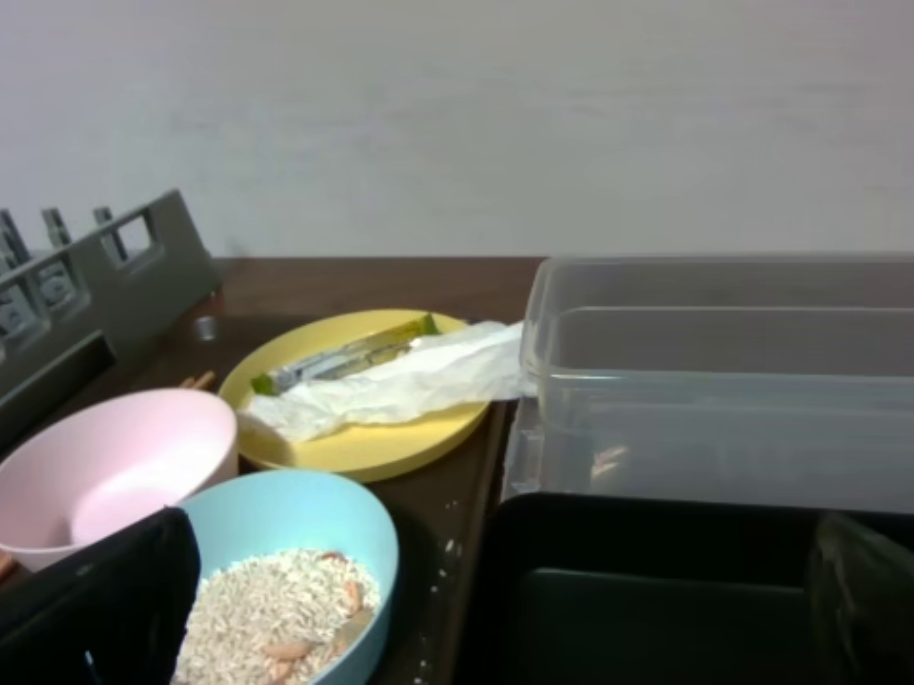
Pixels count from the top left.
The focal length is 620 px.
- The light-blue bowl at 267,512 vs. the plate at 370,453: which is closer to the gripper fingertips?
1: the light-blue bowl
2: the plate
- 1
- To bring the white napkin at 457,368 to the light-blue bowl at 267,512, is the motion to the right or to the left in the image?
1: left
2: right
- 1
- If the robot picked up the light-blue bowl at 267,512 and carried it over to the white napkin at 457,368, would it move up or down in the image?
1: down
2: up
- 2
- Moving forward 70 centimetres, would the gripper's fingertips stop short of the white napkin at 457,368?
1: Yes
2: No
- 2
